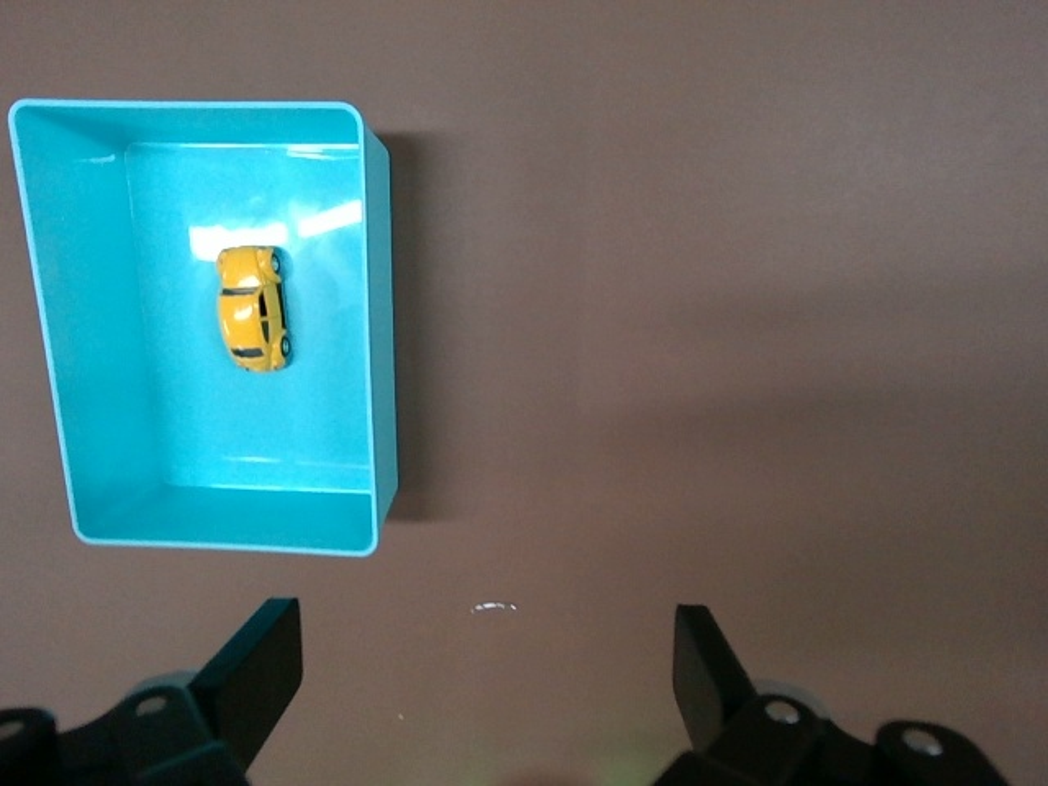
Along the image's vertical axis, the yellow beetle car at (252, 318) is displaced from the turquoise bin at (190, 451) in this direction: up.
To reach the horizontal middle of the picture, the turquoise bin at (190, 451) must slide right.
